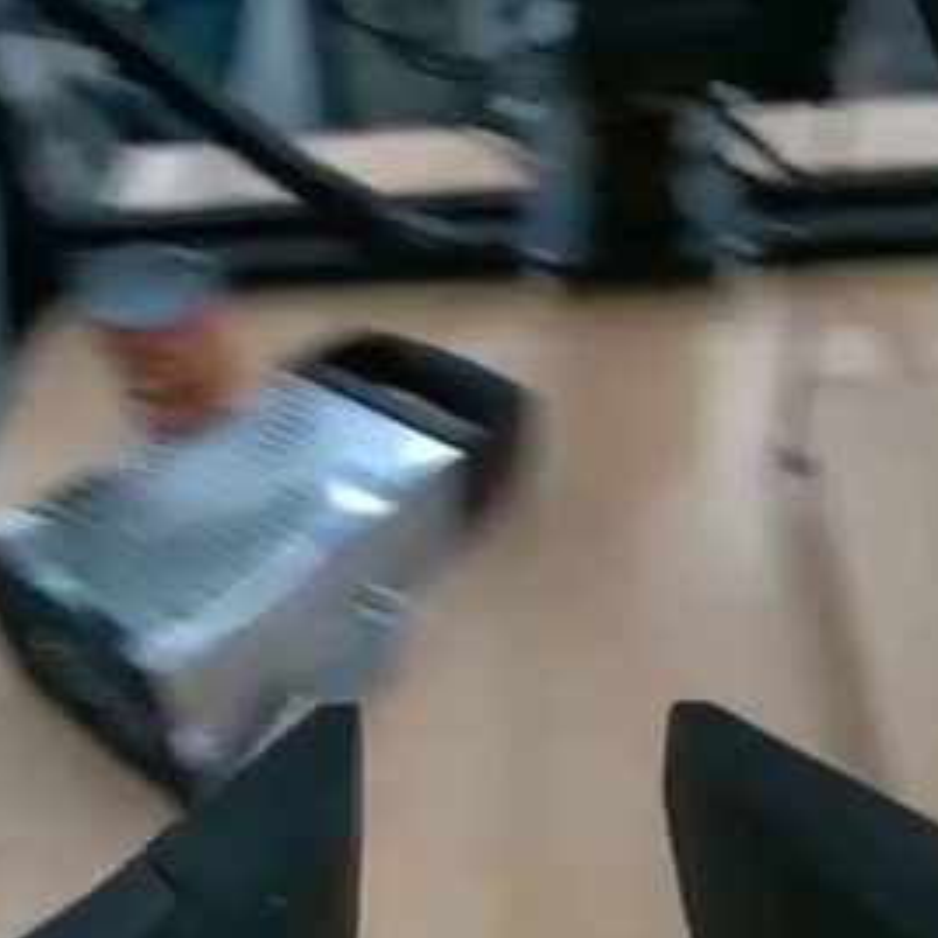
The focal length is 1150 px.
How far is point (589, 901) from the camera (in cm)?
38.8
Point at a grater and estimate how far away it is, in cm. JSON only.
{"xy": [204, 575], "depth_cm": 41.7}
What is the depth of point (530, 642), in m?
0.469
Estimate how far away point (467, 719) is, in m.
0.446
